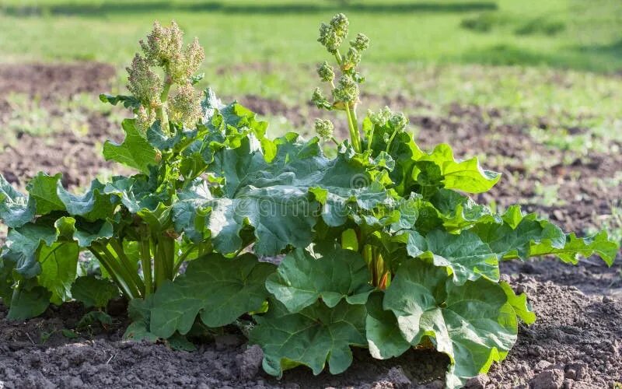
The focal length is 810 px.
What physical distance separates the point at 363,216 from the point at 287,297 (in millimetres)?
409

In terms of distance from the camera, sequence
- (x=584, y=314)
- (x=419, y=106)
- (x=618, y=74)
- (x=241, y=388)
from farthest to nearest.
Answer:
(x=618, y=74), (x=419, y=106), (x=584, y=314), (x=241, y=388)

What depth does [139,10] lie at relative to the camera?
2350 cm

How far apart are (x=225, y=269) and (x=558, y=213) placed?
126 inches

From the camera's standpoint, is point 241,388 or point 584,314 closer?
point 241,388

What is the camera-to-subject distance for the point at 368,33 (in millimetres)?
18406

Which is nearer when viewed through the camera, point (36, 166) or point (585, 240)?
point (585, 240)

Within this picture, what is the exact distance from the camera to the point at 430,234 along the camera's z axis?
3.13 meters

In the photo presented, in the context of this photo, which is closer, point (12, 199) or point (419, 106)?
point (12, 199)

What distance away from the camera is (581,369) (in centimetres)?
321

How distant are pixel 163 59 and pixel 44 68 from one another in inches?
331

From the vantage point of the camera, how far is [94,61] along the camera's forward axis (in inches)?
473

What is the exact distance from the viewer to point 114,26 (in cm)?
1902

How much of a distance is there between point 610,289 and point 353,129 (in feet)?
6.33

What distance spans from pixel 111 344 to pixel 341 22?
1.60m

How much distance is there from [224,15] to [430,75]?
11240mm

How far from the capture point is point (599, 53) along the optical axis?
16.0 meters

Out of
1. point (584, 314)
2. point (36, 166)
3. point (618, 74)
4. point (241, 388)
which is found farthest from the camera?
point (618, 74)

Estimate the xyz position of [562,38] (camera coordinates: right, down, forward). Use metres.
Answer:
(5.58, -3.46, 17.98)

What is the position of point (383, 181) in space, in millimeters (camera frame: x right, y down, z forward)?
(294, -52, 3271)

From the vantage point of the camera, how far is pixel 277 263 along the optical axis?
14.6 ft

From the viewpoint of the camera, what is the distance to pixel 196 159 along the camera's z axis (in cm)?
322

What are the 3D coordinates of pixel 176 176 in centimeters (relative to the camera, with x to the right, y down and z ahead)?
(-55, -7, 329)
